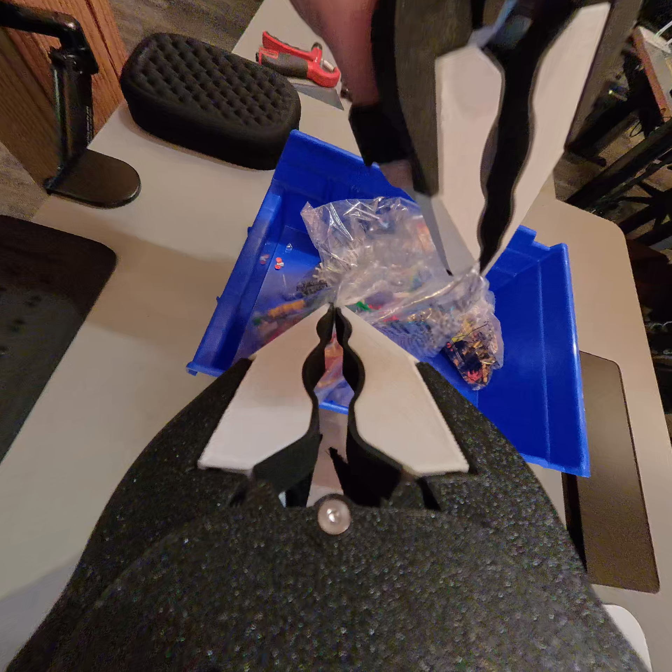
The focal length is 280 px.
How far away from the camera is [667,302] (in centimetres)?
165.1

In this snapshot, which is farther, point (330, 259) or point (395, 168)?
point (330, 259)

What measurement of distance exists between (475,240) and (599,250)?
49.6 cm

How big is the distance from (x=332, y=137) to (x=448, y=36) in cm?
36.8

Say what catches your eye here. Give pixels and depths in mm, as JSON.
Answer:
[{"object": "blue plastic bin", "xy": [538, 363], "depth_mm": 260}, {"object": "pale table", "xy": [152, 363], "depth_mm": 248}]

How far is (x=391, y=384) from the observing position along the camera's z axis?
0.282ft

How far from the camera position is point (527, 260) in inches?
11.77

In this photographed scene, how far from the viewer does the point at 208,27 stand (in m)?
1.727

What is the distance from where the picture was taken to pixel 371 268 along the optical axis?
0.626ft

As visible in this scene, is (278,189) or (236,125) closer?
(278,189)

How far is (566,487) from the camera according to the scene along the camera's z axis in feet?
1.038

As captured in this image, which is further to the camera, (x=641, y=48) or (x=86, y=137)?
(x=641, y=48)

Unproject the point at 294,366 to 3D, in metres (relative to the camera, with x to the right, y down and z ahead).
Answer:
(-0.013, 0.010, 0.092)

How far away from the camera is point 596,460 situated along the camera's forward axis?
1.075ft

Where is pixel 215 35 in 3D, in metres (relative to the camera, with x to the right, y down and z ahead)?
(-0.733, -1.831, 1.718)

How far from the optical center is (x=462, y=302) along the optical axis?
0.202 m

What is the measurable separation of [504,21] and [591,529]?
1.407 ft

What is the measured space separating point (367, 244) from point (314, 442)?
0.634 feet
